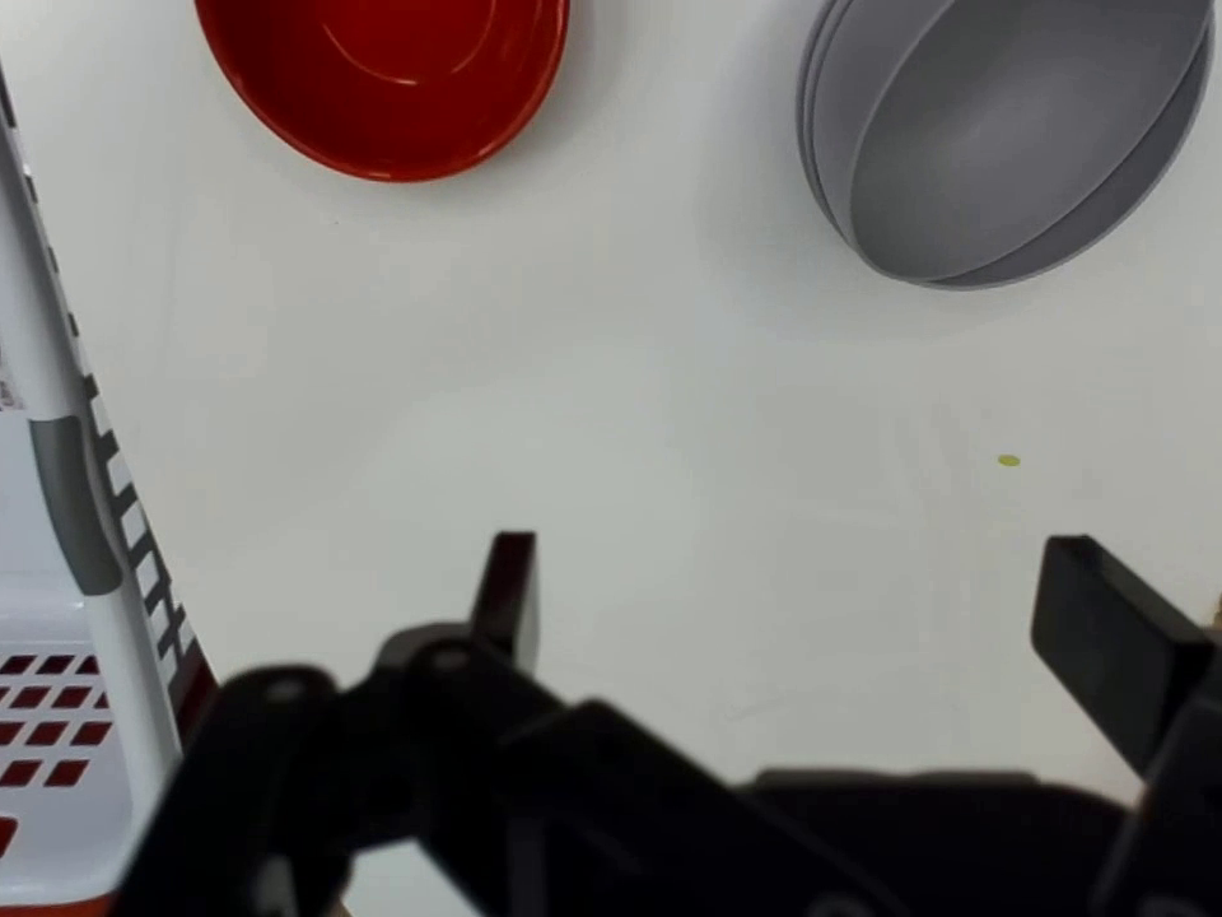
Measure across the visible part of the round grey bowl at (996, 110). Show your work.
Real size ≈ 16.8 cm
Edge pixels: (802, 143), (1180, 143)
Apparent size = 1180 − 802 = 378 px
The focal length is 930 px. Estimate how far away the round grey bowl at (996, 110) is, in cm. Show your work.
Depth = focal length × real size / apparent size = 930 × 16.8 / 378 = 41.3 cm
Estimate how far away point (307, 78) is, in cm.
45.1
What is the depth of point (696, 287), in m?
0.525
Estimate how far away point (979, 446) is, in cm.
57.9
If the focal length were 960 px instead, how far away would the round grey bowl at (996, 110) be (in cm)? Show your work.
Depth = focal length × real size / apparent size = 960 × 16.8 / 378 = 42.7 cm
